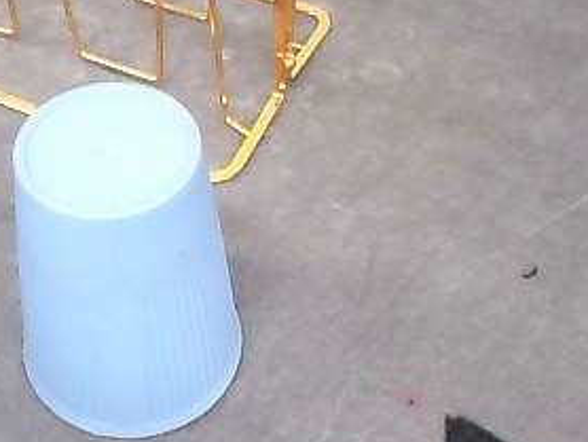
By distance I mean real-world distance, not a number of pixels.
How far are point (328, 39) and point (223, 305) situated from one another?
7.59 inches

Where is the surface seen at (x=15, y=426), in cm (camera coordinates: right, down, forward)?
(-9.9, 7.4, 33.4)

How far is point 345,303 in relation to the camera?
37.8 cm

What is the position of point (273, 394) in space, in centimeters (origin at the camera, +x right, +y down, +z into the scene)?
(-0.7, 6.3, 35.0)

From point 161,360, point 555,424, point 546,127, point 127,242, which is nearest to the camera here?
point 127,242

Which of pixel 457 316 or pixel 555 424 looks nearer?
pixel 555 424

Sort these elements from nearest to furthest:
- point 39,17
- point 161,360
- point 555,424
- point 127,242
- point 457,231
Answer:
point 127,242, point 161,360, point 555,424, point 457,231, point 39,17

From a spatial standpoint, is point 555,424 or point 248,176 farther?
point 248,176

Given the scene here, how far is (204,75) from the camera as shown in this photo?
45.6cm

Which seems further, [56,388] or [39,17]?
[39,17]

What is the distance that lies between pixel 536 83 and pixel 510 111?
23 mm

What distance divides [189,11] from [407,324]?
0.205 metres

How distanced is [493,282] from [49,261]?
0.187 meters

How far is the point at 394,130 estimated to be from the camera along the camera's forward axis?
17.26 inches

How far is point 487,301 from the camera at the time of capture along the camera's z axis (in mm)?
383

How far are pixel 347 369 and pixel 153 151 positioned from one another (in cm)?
12.7

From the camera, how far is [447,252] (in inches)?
15.63

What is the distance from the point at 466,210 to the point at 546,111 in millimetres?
73

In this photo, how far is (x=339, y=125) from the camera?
0.438 meters

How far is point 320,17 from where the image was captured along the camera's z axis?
48.4 cm

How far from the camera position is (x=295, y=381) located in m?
0.354

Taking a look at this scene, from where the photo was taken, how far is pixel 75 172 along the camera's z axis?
0.269 meters

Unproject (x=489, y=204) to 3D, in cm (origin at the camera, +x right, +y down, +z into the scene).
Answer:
(8.1, -0.7, 41.4)
